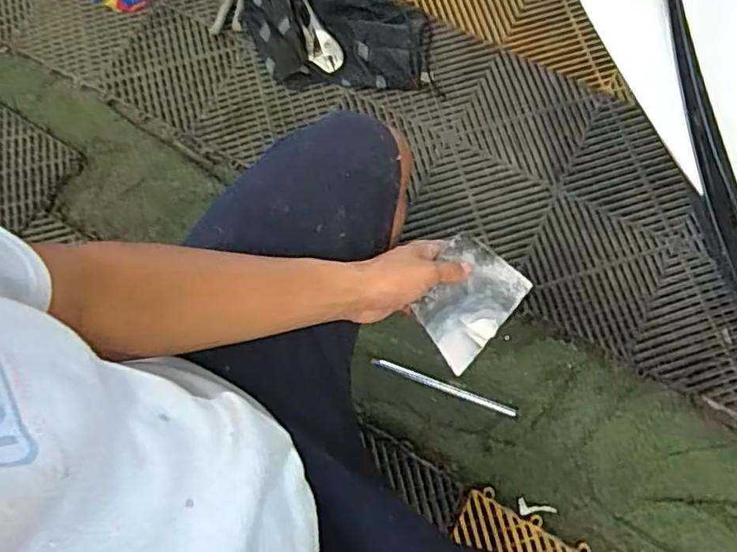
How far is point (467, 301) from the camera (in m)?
0.633
